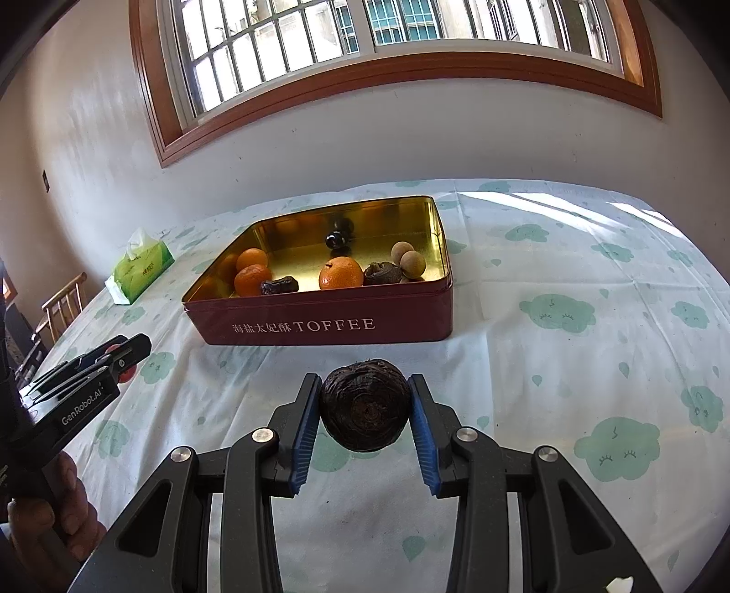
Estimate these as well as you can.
Q: With a horizontal ruler's zero at the left edge of the photo, which has the smaller reading, the red tomato seen at <127, 375> or the small dark round fruit seen at <383, 273>?
A: the red tomato
Q: If the image were flipped only top to bottom, which side of the red tomato seen at <127, 375> would the small dark round fruit seen at <383, 273> be on, left or right?
A: right
Q: Moving straight from the camera at a steady speed, which of the small dark round fruit seen at <383, 273> or the red tomato seen at <127, 375> would be reached sooner?
A: the red tomato
